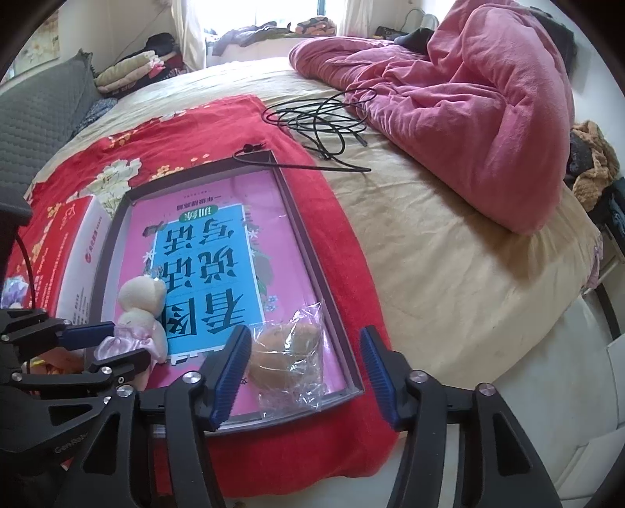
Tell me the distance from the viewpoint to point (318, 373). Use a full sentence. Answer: Point (318, 373) is at a depth of 140 millimetres.
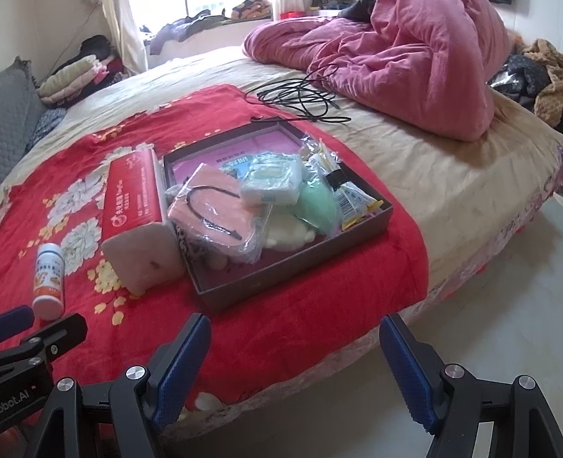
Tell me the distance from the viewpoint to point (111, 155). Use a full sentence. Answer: Point (111, 155) is at a depth of 546 millimetres.
